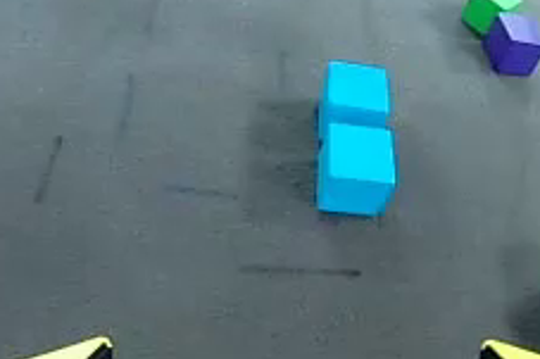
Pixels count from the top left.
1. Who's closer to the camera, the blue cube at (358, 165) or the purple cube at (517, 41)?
The blue cube.
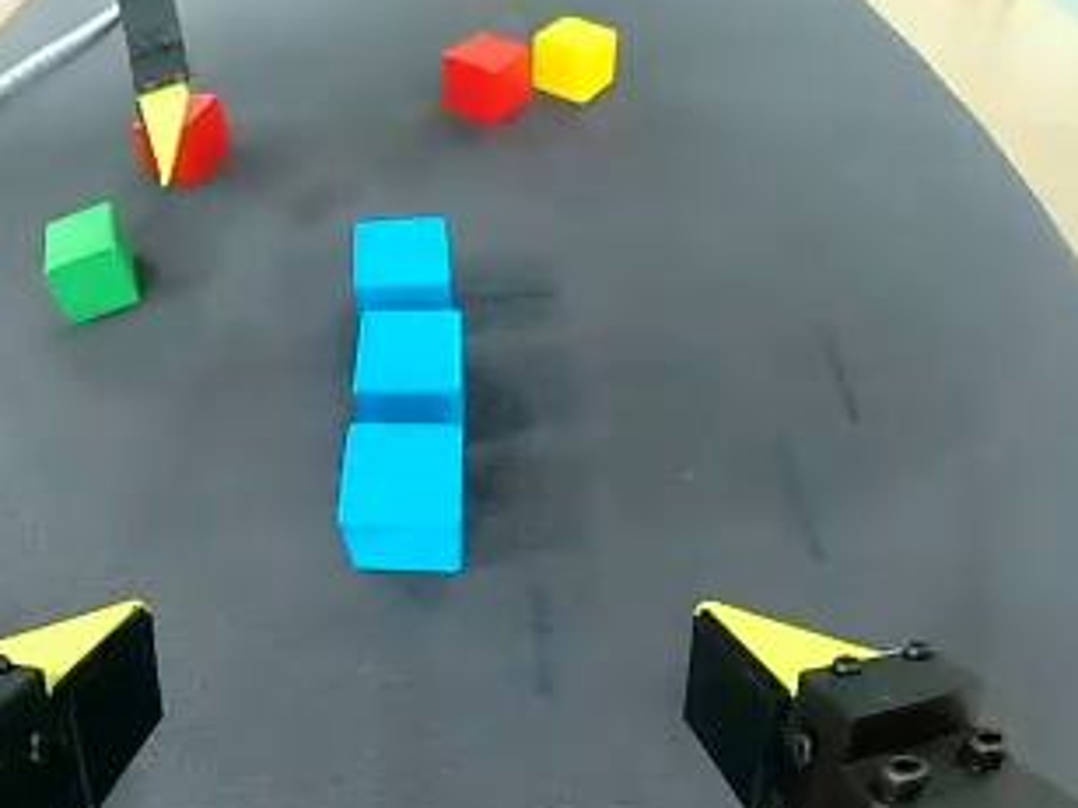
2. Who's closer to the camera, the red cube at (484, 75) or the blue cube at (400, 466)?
The blue cube.
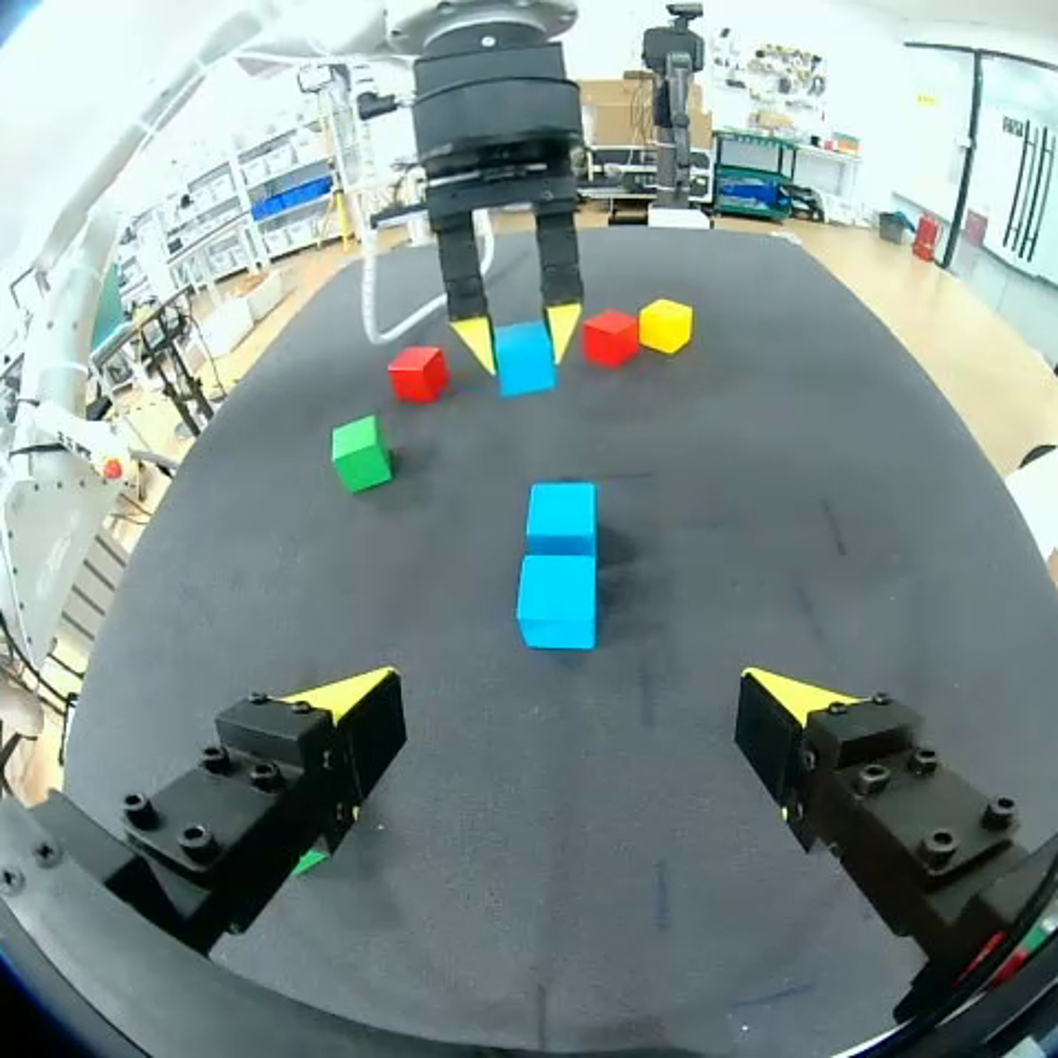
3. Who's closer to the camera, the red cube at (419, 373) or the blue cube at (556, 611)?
The blue cube.
